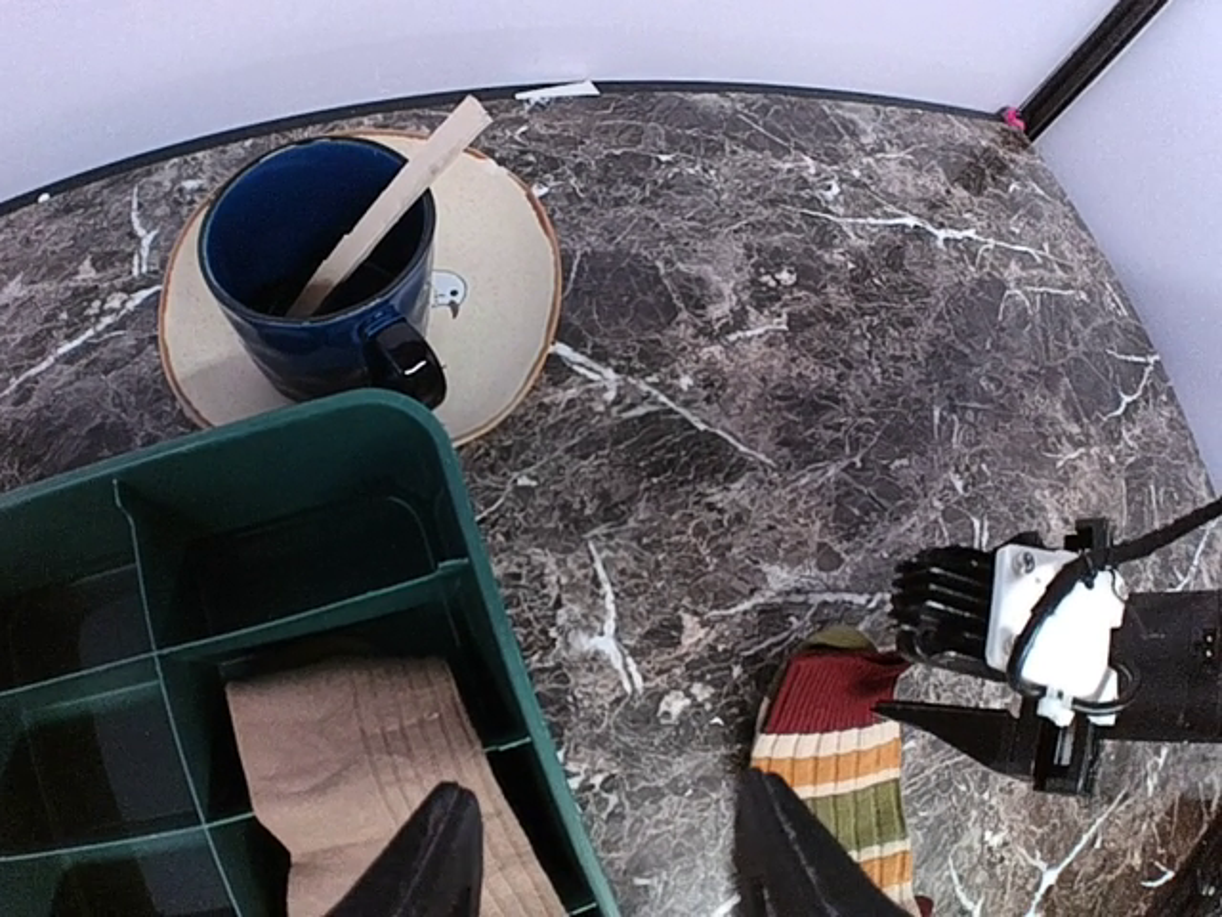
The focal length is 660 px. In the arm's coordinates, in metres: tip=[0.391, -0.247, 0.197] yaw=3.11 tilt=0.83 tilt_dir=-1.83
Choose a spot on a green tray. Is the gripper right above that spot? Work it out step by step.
Green tray: at (163, 568)
Going straight down, the gripper lands at: (522, 758)
Gap right in the image ~ -0.134 m
Gap up in the image ~ 0.057 m
Image right, in the arm's axes = (cos(yaw), sin(yaw)) = (cos(3.11), sin(3.11)) = (-1.000, 0.032)
Image up, in the arm's axes = (-sin(yaw), cos(yaw)) = (-0.032, -1.000)
Move = gap right * image right + gap up * image up = -0.134 * (-1.000, 0.032) + 0.057 * (-0.032, -1.000) = (0.132, -0.061) m
New position = tip + move = (0.391, -0.247) + (0.132, -0.061) = (0.523, -0.308) m
Distance to move = sqrt(0.132**2 + (-0.061)**2) = 0.145 m
Lined up (within 0.02 m)? 0.145 >= 0.02, so no
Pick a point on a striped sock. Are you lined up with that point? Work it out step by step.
Striped sock: at (825, 744)
Going straight down, the gripper lands at: (522, 758)
Gap right in the image ~ 0.145 m
Gap up in the image ~ -0.004 m
Image right, in the arm's axes = (cos(yaw), sin(yaw)) = (cos(3.11), sin(3.11)) = (-1.000, 0.032)
Image up, in the arm's axes = (-sin(yaw), cos(yaw)) = (-0.032, -1.000)
Move = gap right * image right + gap up * image up = 0.145 * (-1.000, 0.032) + (-0.004) * (-0.032, -1.000) = (-0.145, 0.009) m
New position = tip + move = (0.391, -0.247) + (-0.145, 0.009) = (0.246, -0.238) m
Distance to move = sqrt((-0.145)**2 + 0.009**2) = 0.145 m
Lined up (within 0.02 m)? 0.145 >= 0.02, so no
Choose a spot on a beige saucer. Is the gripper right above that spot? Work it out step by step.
Beige saucer: at (493, 316)
Going straight down, the gripper lands at: (522, 758)
Gap right in the image ~ -0.012 m
Gap up in the image ~ 0.196 m
Image right, in the arm's axes = (cos(yaw), sin(yaw)) = (cos(3.11), sin(3.11)) = (-1.000, 0.032)
Image up, in the arm's axes = (-sin(yaw), cos(yaw)) = (-0.032, -1.000)
Move = gap right * image right + gap up * image up = -0.012 * (-1.000, 0.032) + 0.196 * (-0.032, -1.000) = (0.006, -0.196) m
New position = tip + move = (0.391, -0.247) + (0.006, -0.196) = (0.397, -0.443) m
Distance to move = sqrt(0.006**2 + (-0.196)**2) = 0.196 m
Lined up (within 0.02 m)? 0.196 >= 0.02, so no
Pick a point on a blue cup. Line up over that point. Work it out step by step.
Blue cup: at (294, 201)
Going straight down, the gripper lands at: (522, 758)
Gap right in the image ~ -0.104 m
Gap up in the image ~ 0.206 m
Image right, in the arm's axes = (cos(yaw), sin(yaw)) = (cos(3.11), sin(3.11)) = (-1.000, 0.032)
Image up, in the arm's axes = (-sin(yaw), cos(yaw)) = (-0.032, -1.000)
Move = gap right * image right + gap up * image up = -0.104 * (-1.000, 0.032) + 0.206 * (-0.032, -1.000) = (0.097, -0.209) m
New position = tip + move = (0.391, -0.247) + (0.097, -0.209) = (0.488, -0.456) m
Distance to move = sqrt(0.097**2 + (-0.209)**2) = 0.230 m
Lined up before moving (within 0.02 m)? 0.230 >= 0.02, so no
